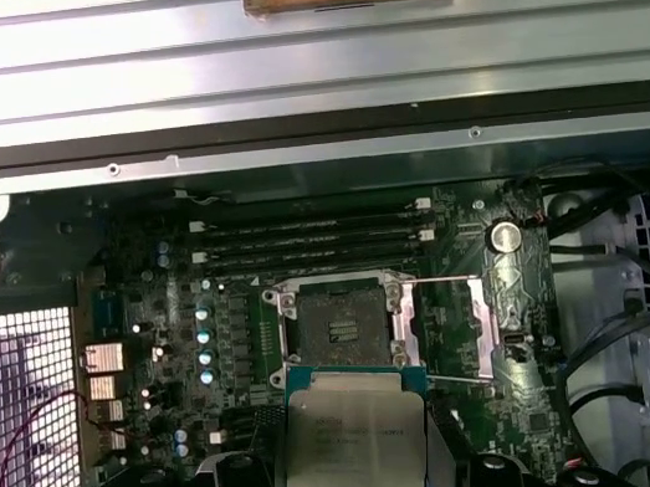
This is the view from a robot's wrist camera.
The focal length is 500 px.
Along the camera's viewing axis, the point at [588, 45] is 354 mm out.
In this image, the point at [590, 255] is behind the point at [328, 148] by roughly 158 mm.
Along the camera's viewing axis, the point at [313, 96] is 357 mm out.
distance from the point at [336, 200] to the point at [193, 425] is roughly 176 mm
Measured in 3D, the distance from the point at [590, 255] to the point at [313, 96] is 226 mm.
